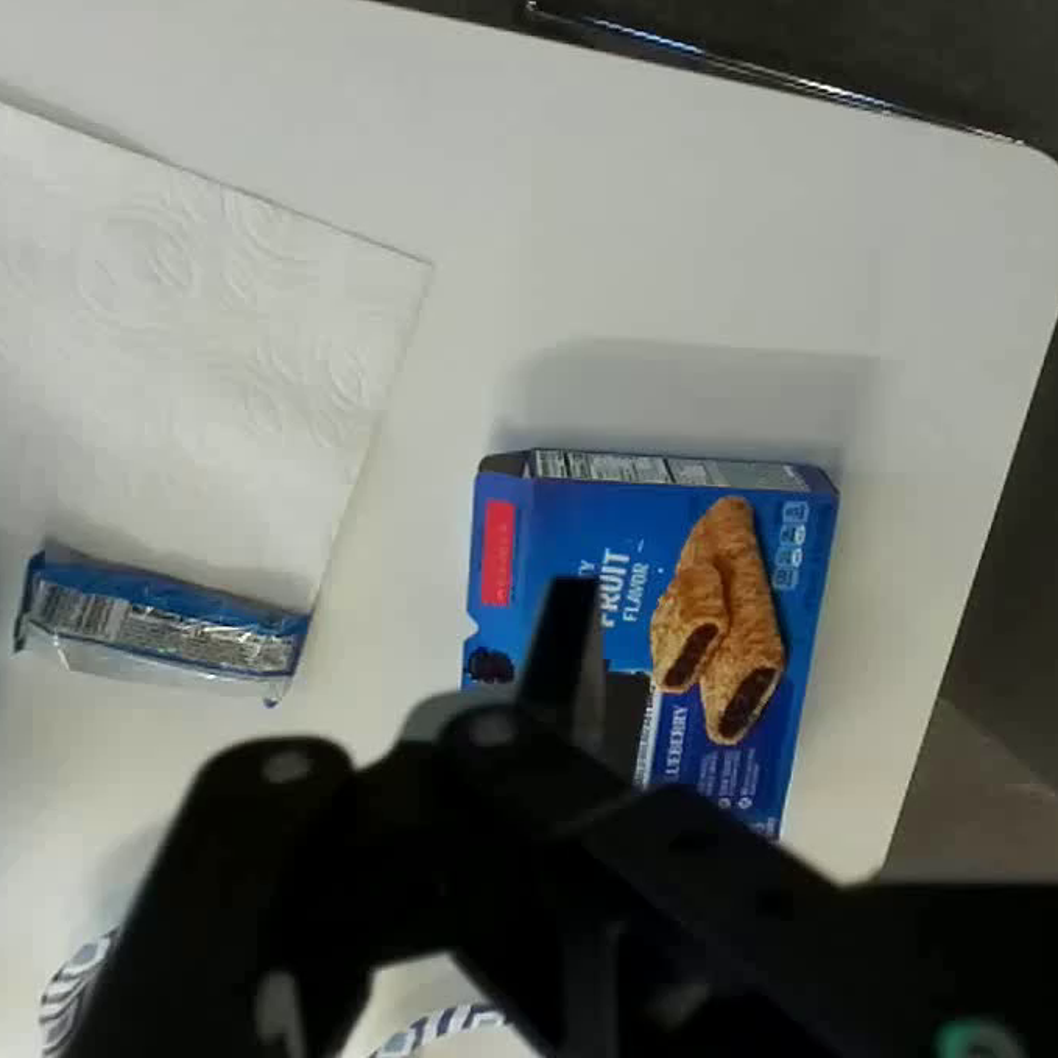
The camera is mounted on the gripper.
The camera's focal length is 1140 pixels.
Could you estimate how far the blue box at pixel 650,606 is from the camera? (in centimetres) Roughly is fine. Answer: 54cm, roughly.
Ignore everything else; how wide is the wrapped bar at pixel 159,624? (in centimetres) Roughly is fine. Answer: Maybe 5cm.
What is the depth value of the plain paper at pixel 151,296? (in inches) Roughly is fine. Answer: 19in, roughly.
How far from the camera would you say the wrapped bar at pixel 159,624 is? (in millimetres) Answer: Around 519mm.
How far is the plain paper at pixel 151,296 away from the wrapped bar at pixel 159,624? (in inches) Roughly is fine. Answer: The distance is about 6in.
